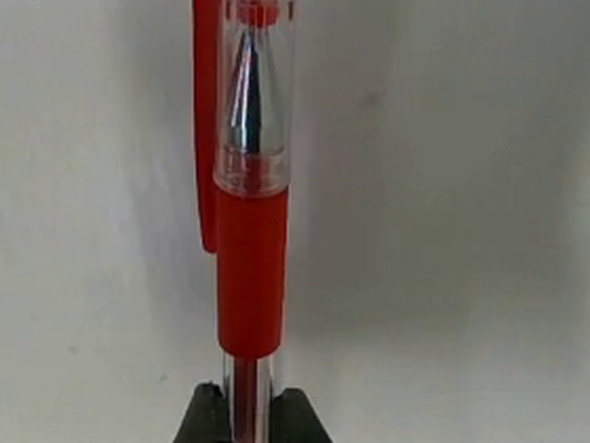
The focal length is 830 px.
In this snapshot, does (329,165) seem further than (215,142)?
Yes

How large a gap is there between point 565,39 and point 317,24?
0.04m

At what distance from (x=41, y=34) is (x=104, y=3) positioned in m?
0.01

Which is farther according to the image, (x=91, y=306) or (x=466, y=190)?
(x=91, y=306)

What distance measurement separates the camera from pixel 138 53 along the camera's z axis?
142 mm

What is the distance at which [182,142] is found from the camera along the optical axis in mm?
149

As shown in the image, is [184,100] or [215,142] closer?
[215,142]

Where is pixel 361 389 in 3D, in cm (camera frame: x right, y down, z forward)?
(1.3, 3.4, 16.6)

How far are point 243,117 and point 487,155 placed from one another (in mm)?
47

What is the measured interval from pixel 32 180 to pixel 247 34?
70 mm

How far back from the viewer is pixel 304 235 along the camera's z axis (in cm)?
15.2

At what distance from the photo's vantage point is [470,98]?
0.14 meters

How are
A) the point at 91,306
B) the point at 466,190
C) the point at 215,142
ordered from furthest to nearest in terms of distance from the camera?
the point at 91,306 > the point at 466,190 > the point at 215,142

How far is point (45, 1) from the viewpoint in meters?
0.14

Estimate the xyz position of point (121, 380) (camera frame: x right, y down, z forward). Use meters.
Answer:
(-0.038, 0.035, 0.178)

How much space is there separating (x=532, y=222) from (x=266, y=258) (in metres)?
0.05

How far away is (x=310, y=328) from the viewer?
16.1 cm

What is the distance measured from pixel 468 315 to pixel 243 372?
0.05 meters

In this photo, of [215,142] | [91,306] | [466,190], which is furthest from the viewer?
[91,306]

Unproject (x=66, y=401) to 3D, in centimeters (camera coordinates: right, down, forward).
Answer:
(-5.2, 4.1, 18.5)

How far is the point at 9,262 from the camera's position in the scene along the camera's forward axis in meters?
0.17

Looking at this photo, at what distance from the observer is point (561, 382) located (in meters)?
0.16

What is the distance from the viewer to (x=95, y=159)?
0.15 meters
